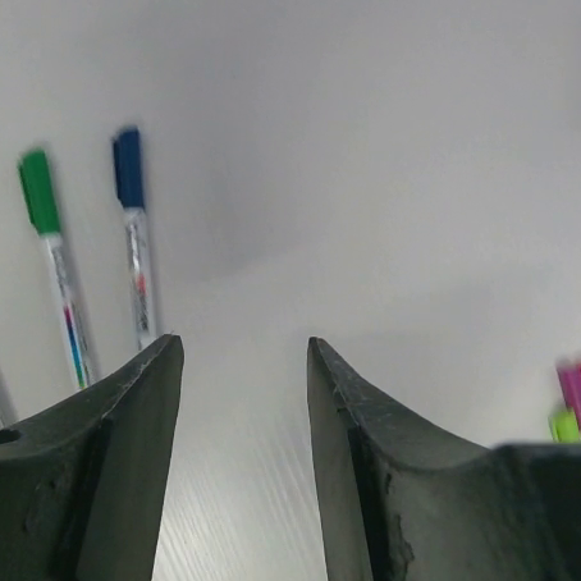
[request] Which direction, right or left, takes the gripper closer to the blue cap seen at x=128, y=140?
[reply] Left.
[request] Which direction, right or left, gets the blue cap seen at x=128, y=140 over to the green cap seen at x=33, y=169?
[reply] Left.
[request] Would the fingertips end up short of the green cap seen at x=33, y=169 if the gripper moved forward exactly 20 centimetres? (Y/N)
[reply] N.
